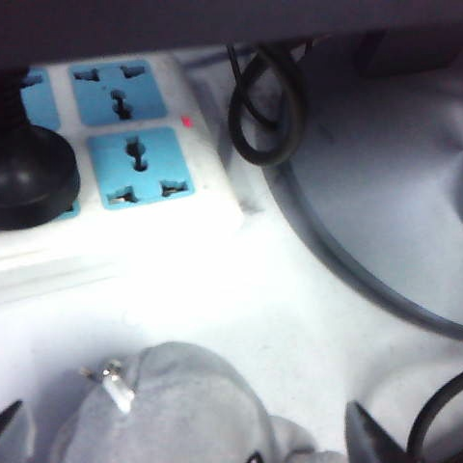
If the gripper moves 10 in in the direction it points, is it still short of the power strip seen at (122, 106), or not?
no
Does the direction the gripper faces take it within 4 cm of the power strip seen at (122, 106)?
no
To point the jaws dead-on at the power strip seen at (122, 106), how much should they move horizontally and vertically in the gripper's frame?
left: 1.4 in, then up: 1.4 in
